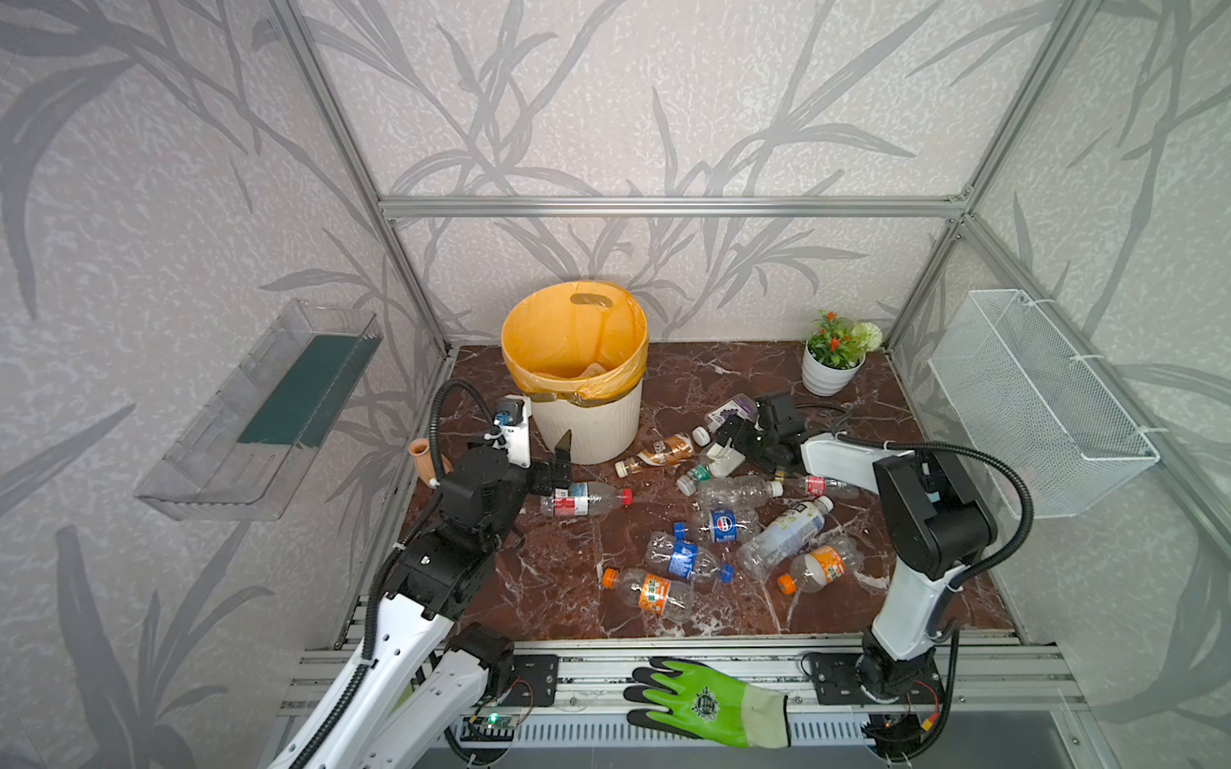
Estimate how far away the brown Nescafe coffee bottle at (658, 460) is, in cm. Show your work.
Physical span ≈ 15.3 cm
Edges: (625, 477), (692, 443)
Apparent span = √((692 − 625)² + (477 − 443)²) = 75 px
Focal length ≈ 470 px
Distance from the camera = focal length × physical span / apparent span = 470 × 15.3 / 75 = 95.9 cm
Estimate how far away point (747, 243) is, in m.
1.056
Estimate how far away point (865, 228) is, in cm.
103.1
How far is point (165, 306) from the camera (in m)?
0.557
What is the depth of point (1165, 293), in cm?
61.9
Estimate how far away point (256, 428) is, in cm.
67.6
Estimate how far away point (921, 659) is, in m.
0.643
